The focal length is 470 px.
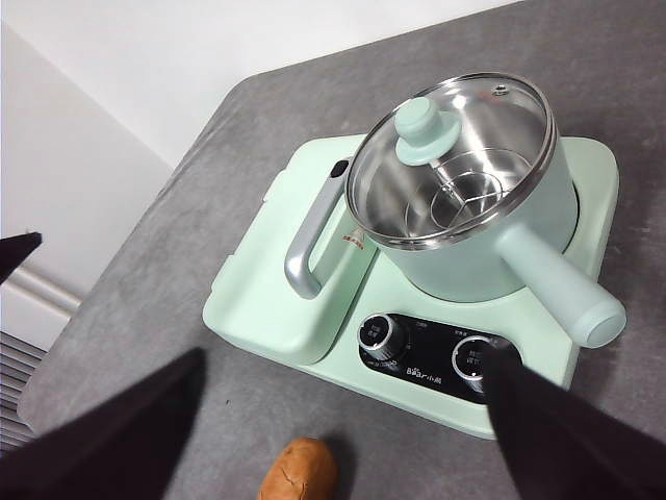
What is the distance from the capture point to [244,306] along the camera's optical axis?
0.459 meters

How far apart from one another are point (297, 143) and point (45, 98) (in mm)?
986

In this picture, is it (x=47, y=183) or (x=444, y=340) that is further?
(x=47, y=183)

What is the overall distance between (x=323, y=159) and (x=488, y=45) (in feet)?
0.964

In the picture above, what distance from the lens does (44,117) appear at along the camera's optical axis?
4.386ft

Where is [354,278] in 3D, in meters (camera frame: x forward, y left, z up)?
(0.425, -0.012, -0.027)

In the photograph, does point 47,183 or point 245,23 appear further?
point 47,183

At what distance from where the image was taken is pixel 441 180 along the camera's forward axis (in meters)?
0.359

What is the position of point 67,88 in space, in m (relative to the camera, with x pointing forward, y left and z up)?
(1.370, 0.797, 0.467)

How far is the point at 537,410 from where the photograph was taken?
9.0 centimetres

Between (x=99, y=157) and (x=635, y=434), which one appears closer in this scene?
(x=635, y=434)

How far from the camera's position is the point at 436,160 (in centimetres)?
33.7

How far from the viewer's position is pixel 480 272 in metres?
0.325

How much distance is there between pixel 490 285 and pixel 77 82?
1485 mm

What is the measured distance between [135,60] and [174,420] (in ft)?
4.236

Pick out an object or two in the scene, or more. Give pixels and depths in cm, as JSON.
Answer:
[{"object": "lid", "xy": [451, 160], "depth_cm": 33.9}]

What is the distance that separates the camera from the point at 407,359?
0.364 meters

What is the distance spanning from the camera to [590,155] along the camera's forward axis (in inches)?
14.84
